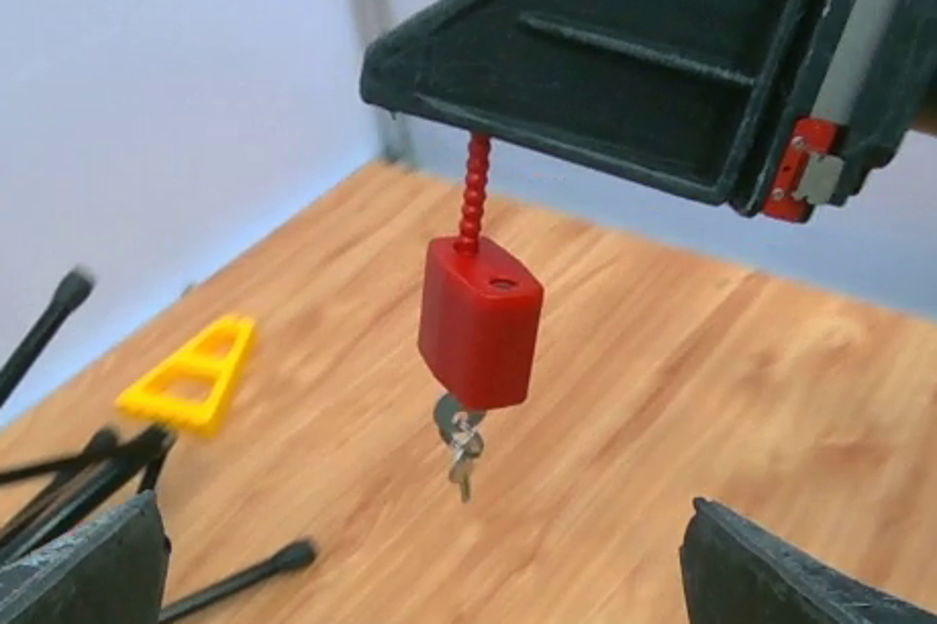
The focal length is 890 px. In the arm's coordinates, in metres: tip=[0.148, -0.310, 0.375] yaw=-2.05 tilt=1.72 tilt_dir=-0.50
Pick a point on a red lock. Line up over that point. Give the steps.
Red lock: at (480, 304)
Spot straight below the gripper: below the picture
Offset right in the picture ≈ 0.012 m
Offset up in the picture ≈ 0.057 m
Picture right, in the arm's axes = (cos(yaw), sin(yaw)) = (cos(-2.05), sin(-2.05)) = (-0.461, -0.887)
Picture up, in the arm's axes = (-sin(yaw), cos(yaw)) = (0.887, -0.461)
Move = offset right * picture right + offset up * picture up = 0.012 * (-0.461, -0.887) + 0.057 * (0.887, -0.461) = (0.045, -0.037) m
Goal = tip + move = (0.148, -0.310) + (0.045, -0.037) = (0.193, -0.347) m
Distance to move = sqrt(0.045^2 + (-0.037)^2) = 0.058 m
Lined up already (within 0.02 m)? 0.058 >= 0.02, so no
